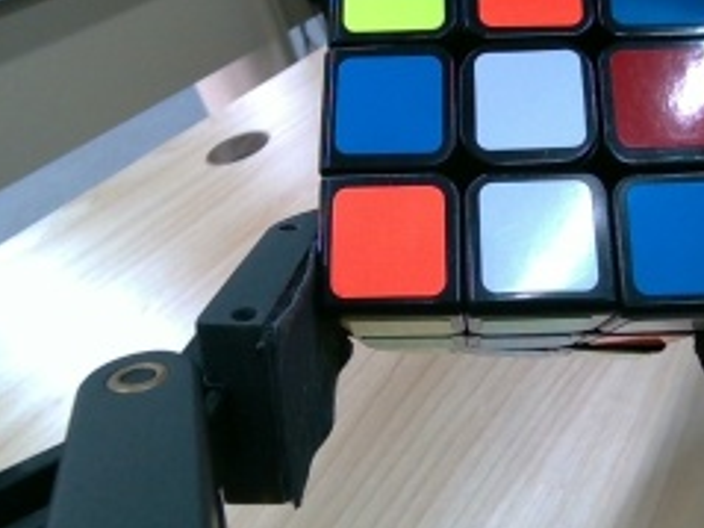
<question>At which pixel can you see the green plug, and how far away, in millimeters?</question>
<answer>No green plug in view, so I can't say.</answer>
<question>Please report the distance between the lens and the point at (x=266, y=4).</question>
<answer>1892 millimeters</answer>
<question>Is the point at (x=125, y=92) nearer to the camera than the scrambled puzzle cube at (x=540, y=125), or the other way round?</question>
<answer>The scrambled puzzle cube at (x=540, y=125)</answer>
